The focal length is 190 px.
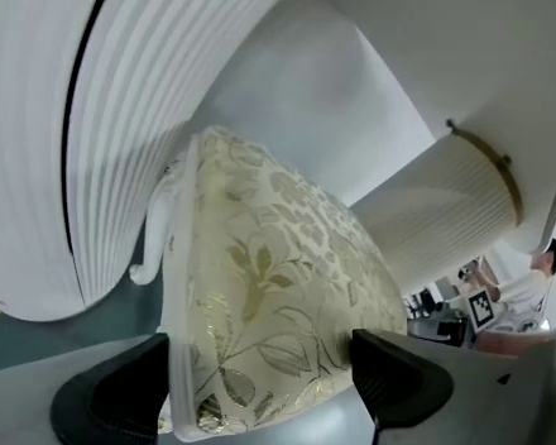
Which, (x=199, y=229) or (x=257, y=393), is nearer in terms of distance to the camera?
(x=257, y=393)

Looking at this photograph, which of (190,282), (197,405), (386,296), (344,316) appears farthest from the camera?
(386,296)

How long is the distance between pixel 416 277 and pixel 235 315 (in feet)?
1.36

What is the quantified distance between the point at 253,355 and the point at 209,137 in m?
0.15

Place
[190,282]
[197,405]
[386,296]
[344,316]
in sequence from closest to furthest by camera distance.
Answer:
[197,405], [190,282], [344,316], [386,296]

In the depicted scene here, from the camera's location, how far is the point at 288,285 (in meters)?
0.11

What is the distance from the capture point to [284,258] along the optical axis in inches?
4.57

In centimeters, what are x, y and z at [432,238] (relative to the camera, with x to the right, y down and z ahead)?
(30.3, 2.4, 32.4)

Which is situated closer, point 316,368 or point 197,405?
point 197,405

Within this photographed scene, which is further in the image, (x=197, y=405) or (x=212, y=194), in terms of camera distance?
(x=212, y=194)

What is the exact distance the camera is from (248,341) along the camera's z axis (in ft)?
0.26

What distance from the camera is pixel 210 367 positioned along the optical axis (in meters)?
0.07

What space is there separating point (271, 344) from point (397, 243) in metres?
0.37

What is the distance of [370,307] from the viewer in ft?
0.46

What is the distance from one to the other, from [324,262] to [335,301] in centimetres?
2.9

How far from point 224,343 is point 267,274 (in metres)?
0.04

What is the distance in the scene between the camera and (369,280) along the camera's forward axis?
0.536 feet

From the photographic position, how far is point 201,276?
0.09 metres

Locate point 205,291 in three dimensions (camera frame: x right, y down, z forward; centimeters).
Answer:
(-3.5, 3.3, 8.5)

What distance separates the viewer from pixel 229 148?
0.14m

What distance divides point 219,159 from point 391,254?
1.255 feet

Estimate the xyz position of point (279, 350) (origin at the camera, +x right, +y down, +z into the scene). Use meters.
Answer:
(0.002, 0.066, 0.085)

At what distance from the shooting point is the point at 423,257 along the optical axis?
0.34m
